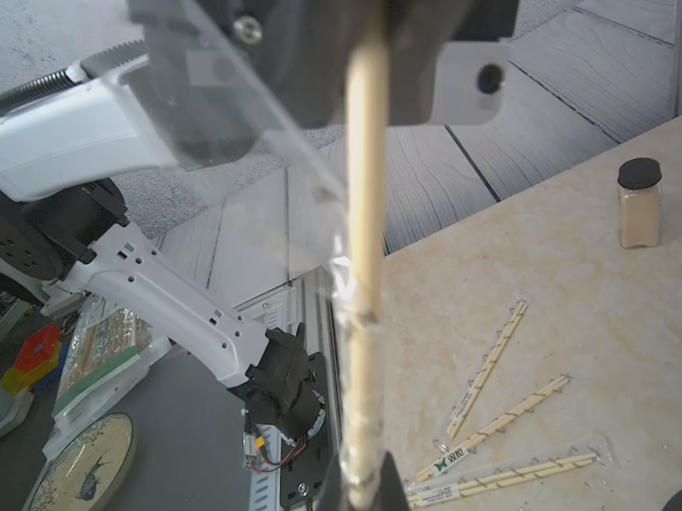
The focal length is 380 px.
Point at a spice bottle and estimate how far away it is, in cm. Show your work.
Pixel: (639, 173)
Edge pixels: (639, 158), (639, 246)
Span in pixels = 246 − 158 = 88 px
Physical span ≈ 10.7 cm
Distance = focal length × physical span / span in pixels = 380 × 10.7 / 88 = 46.2 cm
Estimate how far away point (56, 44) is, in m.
0.499
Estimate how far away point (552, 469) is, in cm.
36.4
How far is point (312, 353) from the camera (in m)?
0.591
